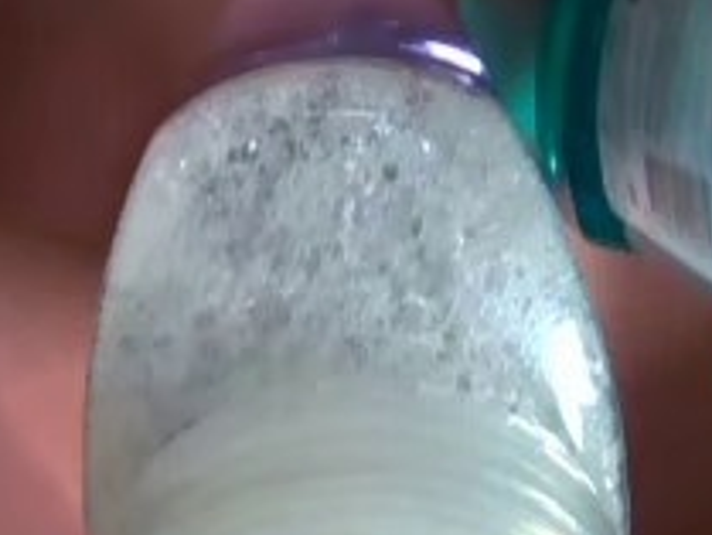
1. what is distance of the spot at pixel 417,284 to the camera
A) 28 centimeters
B) 15 centimeters
C) 8 centimeters
C)
2. Work out how far the spot at pixel 229,212 is from the spot at pixel 73,93.
A) 8 centimeters
B) 14 centimeters
B)
3. The spot at pixel 165,8 is how far from the camera?
A) 33 centimeters
B) 21 centimeters
B)
4. Let me know the depth of the spot at pixel 505,8.
A) 6 centimeters
B) 41 centimeters
C) 22 centimeters
D) 11 centimeters
C)
5. Is the camera closer to the spot at pixel 648,284 than to the spot at pixel 604,127?
A) Yes
B) No
B)
